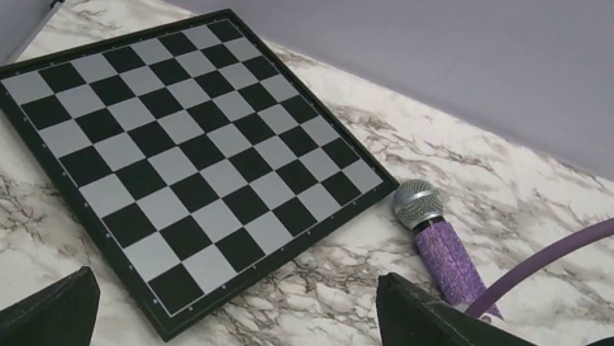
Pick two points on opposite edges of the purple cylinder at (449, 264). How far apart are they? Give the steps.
Physical span ≈ 4.0 cm
Endpoints: (433, 274), (468, 254)
Span in pixels = √((468 − 433)² + (274 − 254)²) = 40 px
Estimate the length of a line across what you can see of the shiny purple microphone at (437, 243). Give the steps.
Physical span ≈ 4.2 cm
Endpoints: (419, 253), (457, 234)
Span in pixels = √((457 − 419)² + (253 − 234)²) = 42 px
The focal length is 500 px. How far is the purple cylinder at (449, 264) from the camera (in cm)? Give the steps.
Distance = focal length × physical span / span in pixels = 500 × 4.0 / 40 = 50.0 cm
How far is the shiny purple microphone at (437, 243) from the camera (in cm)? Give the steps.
Distance = focal length × physical span / span in pixels = 500 × 4.2 / 42 = 50.0 cm
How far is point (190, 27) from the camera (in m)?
0.593
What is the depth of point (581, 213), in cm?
65.7
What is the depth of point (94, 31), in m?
0.574
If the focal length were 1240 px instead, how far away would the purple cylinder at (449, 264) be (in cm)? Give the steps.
Distance = focal length × physical span / span in pixels = 1240 × 4.0 / 40 = 124.0 cm
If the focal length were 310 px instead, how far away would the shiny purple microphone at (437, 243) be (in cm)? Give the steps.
Distance = focal length × physical span / span in pixels = 310 × 4.2 / 42 = 31.0 cm
